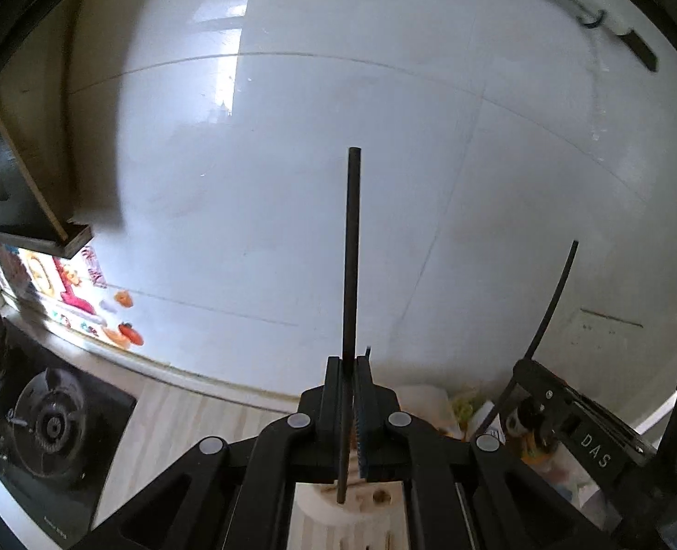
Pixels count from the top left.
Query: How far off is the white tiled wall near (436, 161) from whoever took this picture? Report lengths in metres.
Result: Roughly 0.209 metres.
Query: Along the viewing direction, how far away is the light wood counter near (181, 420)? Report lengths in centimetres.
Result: It's 38.7 centimetres away.
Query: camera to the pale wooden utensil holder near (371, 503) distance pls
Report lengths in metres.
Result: I'd estimate 0.204 metres.
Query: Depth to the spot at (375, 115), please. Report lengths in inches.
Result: I'd say 7.6 inches.
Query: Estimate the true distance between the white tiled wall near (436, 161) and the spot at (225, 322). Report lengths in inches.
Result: 11.9 inches or so.
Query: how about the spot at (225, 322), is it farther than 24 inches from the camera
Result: Nope.
